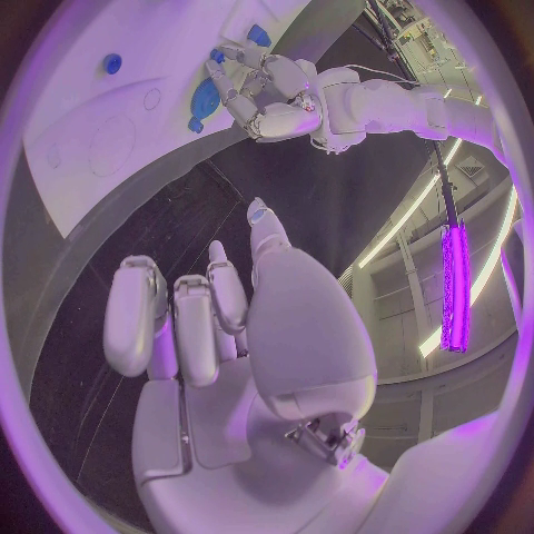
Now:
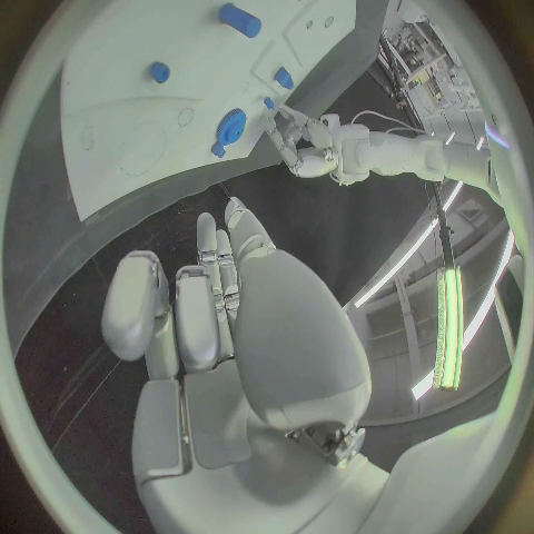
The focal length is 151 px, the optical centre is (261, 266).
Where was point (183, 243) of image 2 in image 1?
[178, 229]
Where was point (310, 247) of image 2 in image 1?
[309, 212]
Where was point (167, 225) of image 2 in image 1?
[160, 215]
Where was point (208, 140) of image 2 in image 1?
[183, 117]
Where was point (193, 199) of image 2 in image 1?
[182, 183]
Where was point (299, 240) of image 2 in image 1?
[297, 206]
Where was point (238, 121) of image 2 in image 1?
[212, 91]
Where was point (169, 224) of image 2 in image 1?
[162, 213]
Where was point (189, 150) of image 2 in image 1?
[164, 133]
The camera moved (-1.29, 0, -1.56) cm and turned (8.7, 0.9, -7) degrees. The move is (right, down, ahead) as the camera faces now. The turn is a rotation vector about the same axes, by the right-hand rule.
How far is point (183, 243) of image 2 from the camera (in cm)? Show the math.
Match in image 1: (178, 229)
Lens distortion: too large to triangulate
Estimated depth ≈ 73.6 cm
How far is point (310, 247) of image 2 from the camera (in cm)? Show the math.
Match in image 1: (309, 212)
Lens distortion: too large to triangulate
Estimated depth ≈ 100.2 cm
